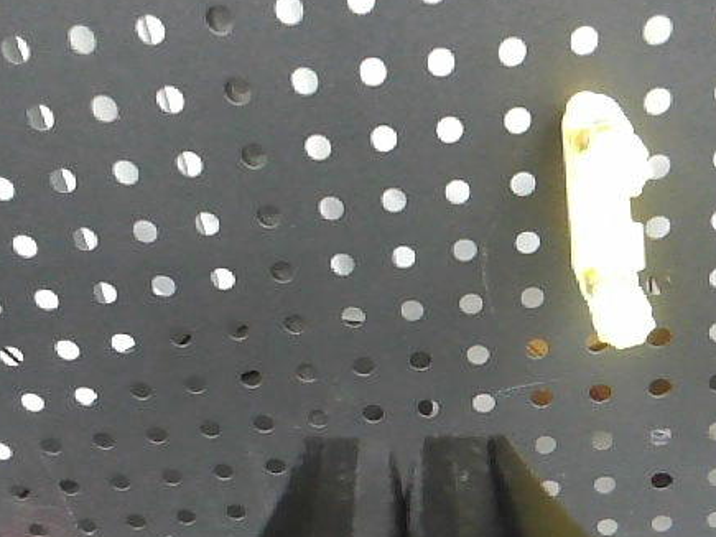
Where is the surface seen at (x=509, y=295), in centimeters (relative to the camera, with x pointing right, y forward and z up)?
(4.0, 21.3, -0.7)

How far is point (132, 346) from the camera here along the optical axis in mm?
231

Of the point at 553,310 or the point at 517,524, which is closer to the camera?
the point at 517,524

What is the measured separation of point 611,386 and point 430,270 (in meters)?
0.061

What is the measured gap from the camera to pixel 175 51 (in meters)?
0.194

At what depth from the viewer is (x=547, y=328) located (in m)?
0.216

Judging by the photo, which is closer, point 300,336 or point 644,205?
point 644,205

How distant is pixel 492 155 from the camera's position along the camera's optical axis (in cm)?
19.8

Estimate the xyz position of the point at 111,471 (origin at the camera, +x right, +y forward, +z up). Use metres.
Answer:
(-0.075, 0.252, -0.062)

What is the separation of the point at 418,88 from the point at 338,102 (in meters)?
0.020

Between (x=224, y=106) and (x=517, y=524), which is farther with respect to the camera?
(x=224, y=106)

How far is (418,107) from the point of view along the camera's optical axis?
0.194m

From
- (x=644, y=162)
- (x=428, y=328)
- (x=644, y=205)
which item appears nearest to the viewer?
(x=644, y=162)

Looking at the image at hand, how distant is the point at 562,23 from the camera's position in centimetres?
18.3

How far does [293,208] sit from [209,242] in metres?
0.025

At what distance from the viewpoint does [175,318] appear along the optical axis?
0.226 metres

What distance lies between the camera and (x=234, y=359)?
0.230 m

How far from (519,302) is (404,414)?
48 millimetres

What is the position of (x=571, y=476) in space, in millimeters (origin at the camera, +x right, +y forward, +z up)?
(63, 236, -61)

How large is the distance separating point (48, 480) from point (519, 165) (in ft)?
0.561

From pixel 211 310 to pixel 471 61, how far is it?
95 mm

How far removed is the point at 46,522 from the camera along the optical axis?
26.4cm

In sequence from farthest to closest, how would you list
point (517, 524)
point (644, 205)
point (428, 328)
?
point (428, 328), point (644, 205), point (517, 524)
